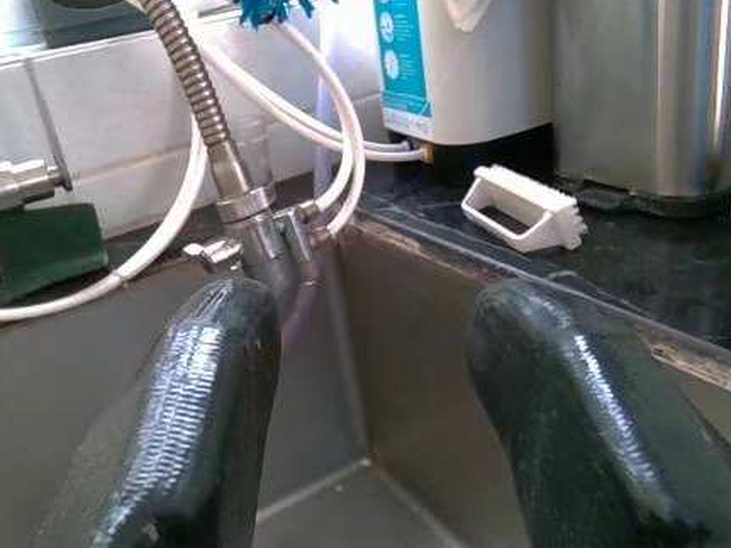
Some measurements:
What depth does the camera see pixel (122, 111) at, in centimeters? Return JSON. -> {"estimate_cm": 43.7}
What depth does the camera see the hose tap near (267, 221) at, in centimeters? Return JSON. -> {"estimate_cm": 31.9}
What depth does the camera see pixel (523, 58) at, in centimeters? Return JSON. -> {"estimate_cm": 41.4}
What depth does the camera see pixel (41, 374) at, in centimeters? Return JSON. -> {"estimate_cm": 39.7}
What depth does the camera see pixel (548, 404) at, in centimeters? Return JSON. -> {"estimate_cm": 7.7}
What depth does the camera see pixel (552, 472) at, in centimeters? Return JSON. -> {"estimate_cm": 7.7}
